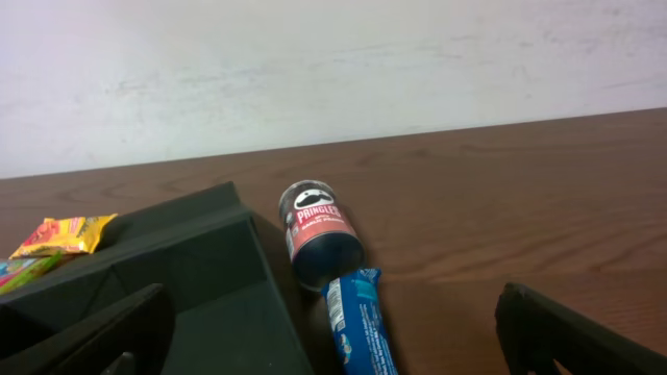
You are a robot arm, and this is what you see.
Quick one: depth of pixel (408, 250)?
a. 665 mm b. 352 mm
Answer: b. 352 mm
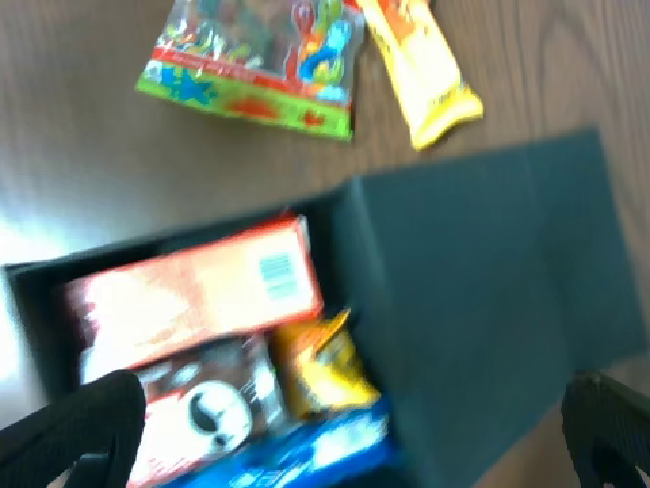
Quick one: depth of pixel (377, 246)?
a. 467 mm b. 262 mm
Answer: b. 262 mm
